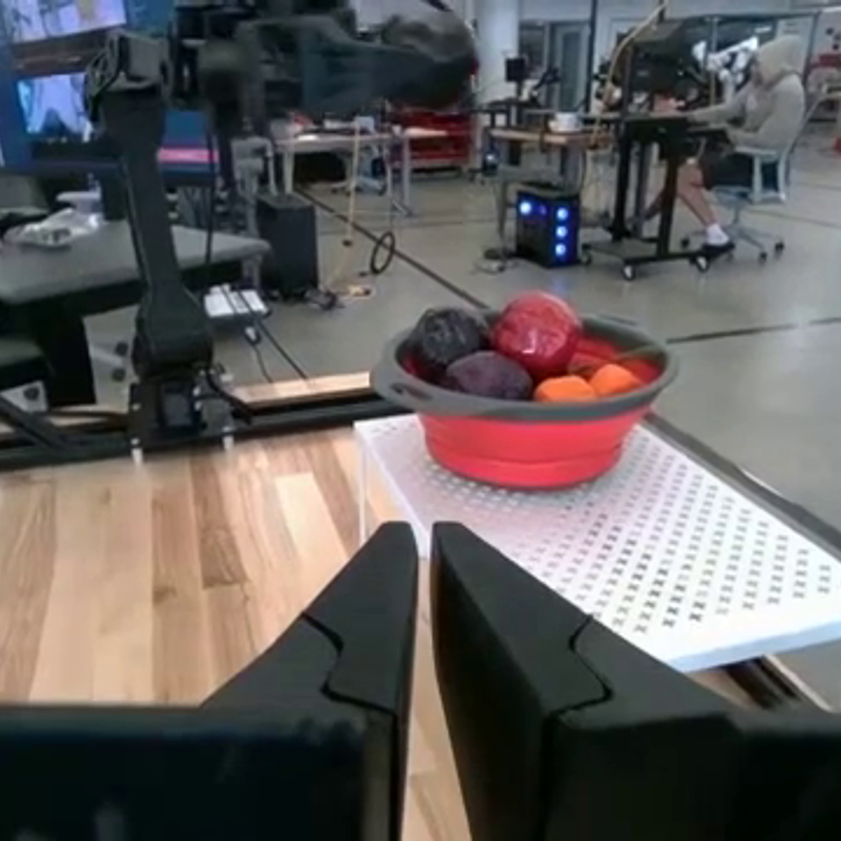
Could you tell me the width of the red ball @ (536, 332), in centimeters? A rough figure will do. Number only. 6
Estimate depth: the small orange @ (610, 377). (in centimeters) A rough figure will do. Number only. 50
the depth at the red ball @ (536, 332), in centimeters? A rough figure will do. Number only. 51
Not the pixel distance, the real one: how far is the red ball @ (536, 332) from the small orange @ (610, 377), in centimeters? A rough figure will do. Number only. 6
